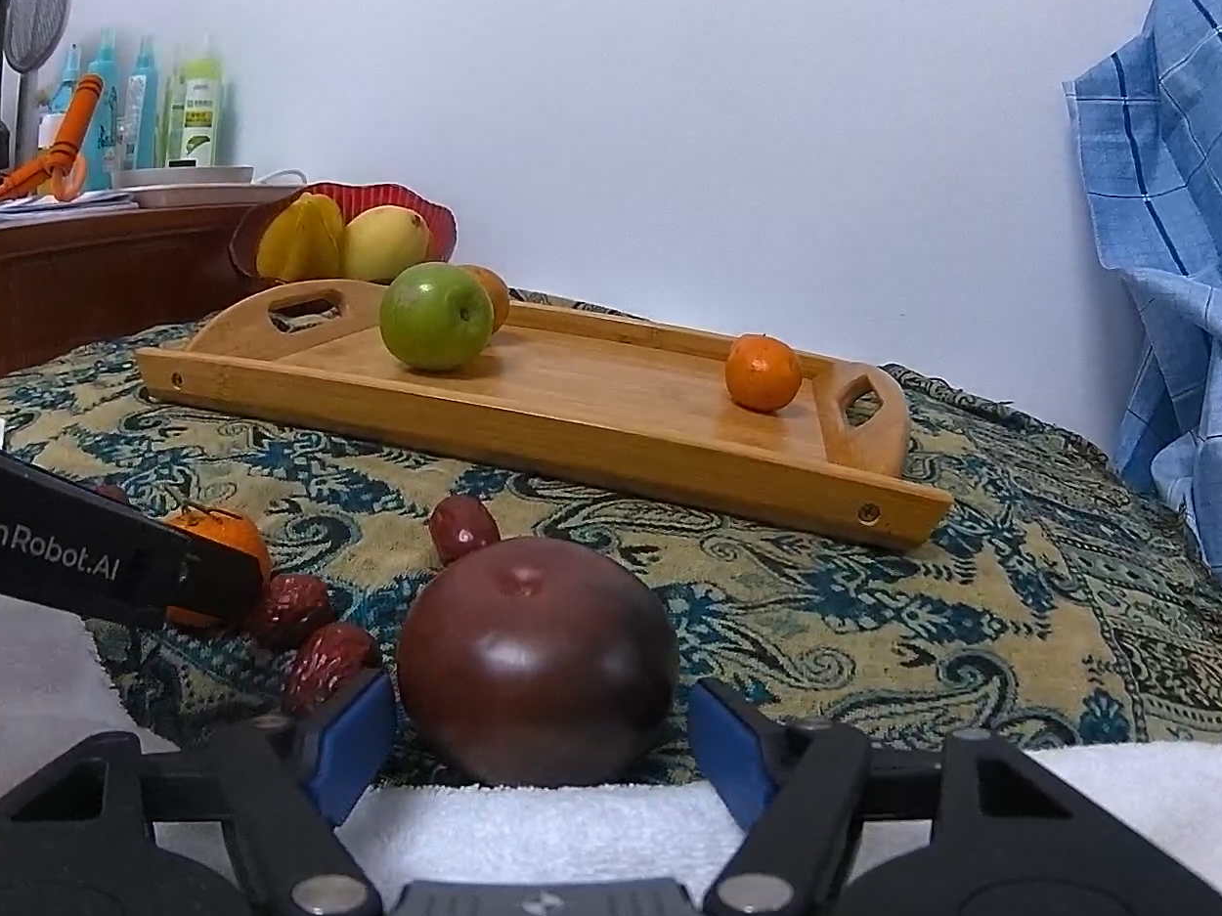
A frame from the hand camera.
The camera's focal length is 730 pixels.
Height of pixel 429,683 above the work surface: 1.9 centimetres
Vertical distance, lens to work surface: 11.7 centimetres
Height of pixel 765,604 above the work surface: 0.0 centimetres
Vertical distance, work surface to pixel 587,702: 2.3 centimetres
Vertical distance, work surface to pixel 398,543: 0.0 centimetres
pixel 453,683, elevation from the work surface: 2.2 centimetres
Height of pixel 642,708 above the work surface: 2.0 centimetres
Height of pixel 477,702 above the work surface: 2.1 centimetres
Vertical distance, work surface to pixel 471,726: 1.6 centimetres
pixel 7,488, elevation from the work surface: 7.4 centimetres
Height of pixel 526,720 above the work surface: 2.0 centimetres
